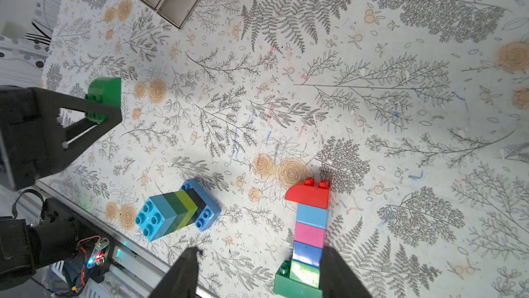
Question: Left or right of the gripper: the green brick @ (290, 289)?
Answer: From what I can see, right.

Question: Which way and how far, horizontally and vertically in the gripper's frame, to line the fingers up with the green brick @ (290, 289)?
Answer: It's 0.034 m right and 0.171 m down.

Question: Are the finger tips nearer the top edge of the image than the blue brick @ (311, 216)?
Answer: No.

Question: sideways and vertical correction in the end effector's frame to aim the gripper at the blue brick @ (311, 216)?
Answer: Move the gripper 0.055 m right and 0.104 m down.

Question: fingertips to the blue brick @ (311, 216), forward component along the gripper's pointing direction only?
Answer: Around 0.123 m to go.

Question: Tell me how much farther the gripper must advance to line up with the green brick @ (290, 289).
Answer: The green brick @ (290, 289) is 0.090 m ahead.

